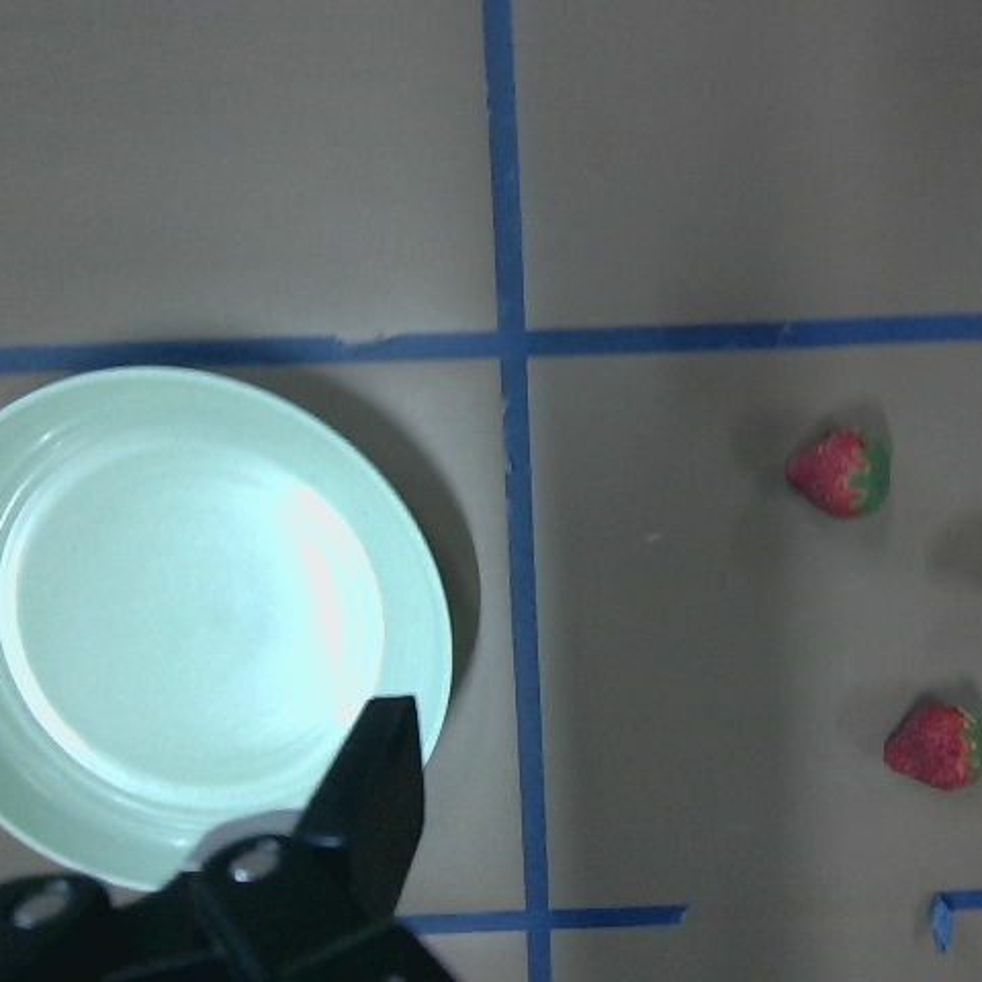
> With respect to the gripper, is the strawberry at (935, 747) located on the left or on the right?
right
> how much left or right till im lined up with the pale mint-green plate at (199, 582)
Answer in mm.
182 millimetres left
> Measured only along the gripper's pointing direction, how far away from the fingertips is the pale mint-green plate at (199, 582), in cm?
19.5 centimetres
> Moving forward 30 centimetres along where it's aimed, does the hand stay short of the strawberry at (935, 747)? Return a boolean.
false
